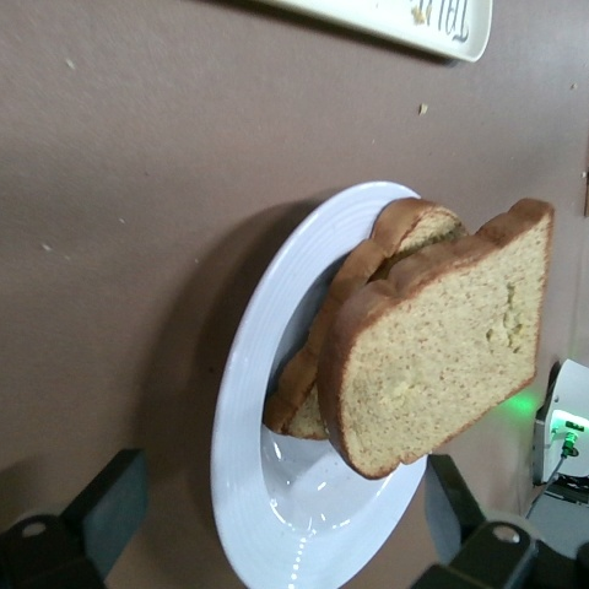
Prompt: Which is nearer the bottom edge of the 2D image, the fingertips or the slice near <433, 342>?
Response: The fingertips.

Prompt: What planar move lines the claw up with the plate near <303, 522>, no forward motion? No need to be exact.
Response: Right by 0 inches; down by 2 inches.

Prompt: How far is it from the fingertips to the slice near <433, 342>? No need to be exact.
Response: Around 4 inches.

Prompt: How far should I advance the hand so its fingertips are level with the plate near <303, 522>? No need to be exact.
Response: Around 3 inches.

